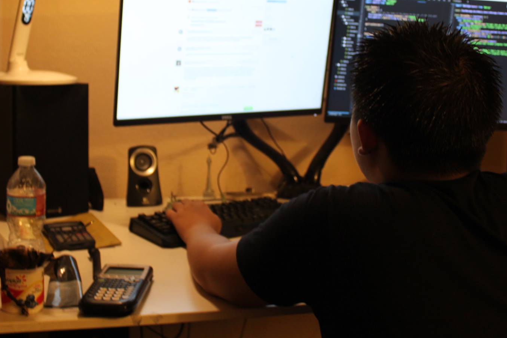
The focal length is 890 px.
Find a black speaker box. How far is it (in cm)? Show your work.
Position in the image: (43, 140)
Opposite edges: (26, 85), (63, 213)
Span in the image = √((63 - 26)² + (213 - 85)²) = 133 px
True span ≈ 29.3 cm
Distance = focal length · true span / span in the image = 890 · 29.3 / 133 = 196.1 cm
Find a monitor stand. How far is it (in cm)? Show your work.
Position in the image: (284, 164)
Opposite edges: (235, 131), (324, 165)
Span in the image = √((324 - 235)² + (165 - 131)²) = 95 px
True span ≈ 23.9 cm
Distance = focal length · true span / span in the image = 890 · 23.9 / 95 = 223.9 cm
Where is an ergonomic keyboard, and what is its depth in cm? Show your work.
Position in the image: (225, 210)
Opposite edges: (133, 232), (278, 206)
Span in the image = √((278 - 133)² + (232 - 206)²) = 147 px
True span ≈ 31.7 cm
Distance = focal length · true span / span in the image = 890 · 31.7 / 147 = 191.9 cm
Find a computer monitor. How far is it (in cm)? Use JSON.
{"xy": [449, 8], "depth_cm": 219.2}
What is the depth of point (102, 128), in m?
2.215
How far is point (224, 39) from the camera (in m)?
2.059
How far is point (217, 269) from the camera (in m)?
1.578
